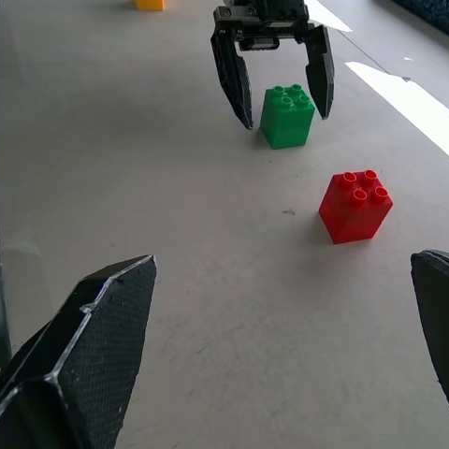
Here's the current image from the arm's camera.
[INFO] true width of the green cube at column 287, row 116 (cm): 3.7
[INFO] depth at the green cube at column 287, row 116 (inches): 10.2
